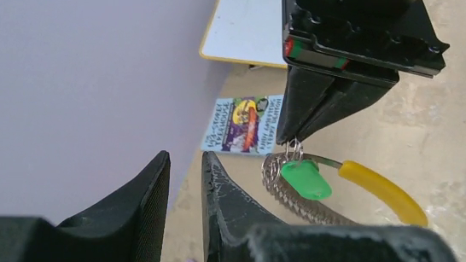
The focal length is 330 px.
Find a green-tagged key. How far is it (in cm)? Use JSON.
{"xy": [304, 177], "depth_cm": 22.0}
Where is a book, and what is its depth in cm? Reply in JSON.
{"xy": [243, 125], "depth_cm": 69.4}
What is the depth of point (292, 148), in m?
0.218
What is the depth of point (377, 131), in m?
0.514
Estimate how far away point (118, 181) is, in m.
0.665
